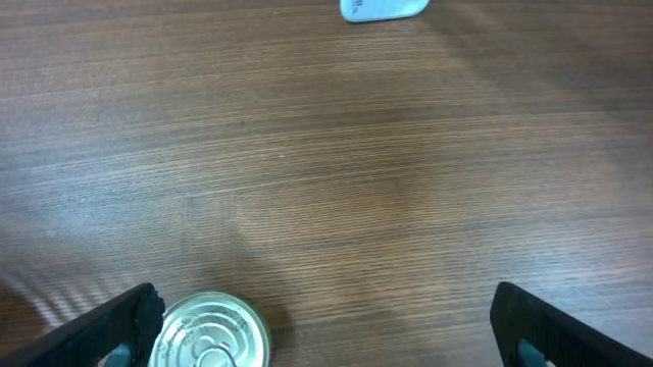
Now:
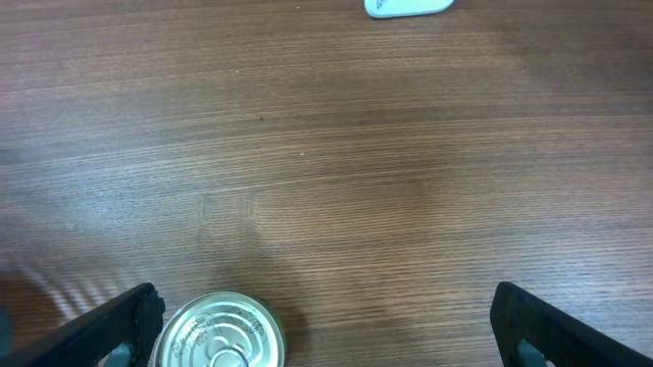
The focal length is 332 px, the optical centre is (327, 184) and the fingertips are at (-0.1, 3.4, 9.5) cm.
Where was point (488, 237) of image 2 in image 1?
[463, 230]
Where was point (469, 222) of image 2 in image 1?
[446, 217]
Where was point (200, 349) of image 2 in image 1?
[187, 349]
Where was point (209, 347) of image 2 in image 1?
[196, 347]
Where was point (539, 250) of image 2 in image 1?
[511, 241]
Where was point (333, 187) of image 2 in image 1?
[313, 187]
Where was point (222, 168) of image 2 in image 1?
[205, 172]
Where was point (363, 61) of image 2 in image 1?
[341, 64]
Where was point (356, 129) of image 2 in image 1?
[335, 131]
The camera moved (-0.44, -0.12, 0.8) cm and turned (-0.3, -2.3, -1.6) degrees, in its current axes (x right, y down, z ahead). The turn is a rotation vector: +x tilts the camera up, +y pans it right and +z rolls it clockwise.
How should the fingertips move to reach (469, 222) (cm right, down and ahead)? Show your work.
In image 1: (446, 217)
Lens distortion: small
With the camera's turn undone = (446, 217) rotated by (0.3, 2.3, 1.6) degrees = (460, 219)
Shift in x = 460 - 469 = -9 px, too small to triangulate
Depth ≈ 25.6 cm
Right of the camera ≈ 11.1 cm
Down from the camera ≈ 3.0 cm
Offset = (right, down, depth) - fingertips = (11.1, 3.0, 25.6) - (-0.1, 3.4, 9.5) = (11.2, -0.4, 16.1) cm
Between the fingers? no
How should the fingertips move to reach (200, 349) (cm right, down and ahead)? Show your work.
In image 1: (187, 349)
Lens distortion: small
With the camera's turn undone = (187, 349) rotated by (0.3, 2.3, 1.6) degrees = (198, 340)
Shift in y = 340 - 349 = -9 px, too small to triangulate
Depth ≈ 19.6 cm
Right of the camera ≈ -7.6 cm
Down from the camera ≈ 9.9 cm
Offset = (right, down, depth) - fingertips = (-7.6, 9.9, 19.6) - (-0.1, 3.4, 9.5) = (-7.5, 6.5, 10.1) cm
Between the fingers? no
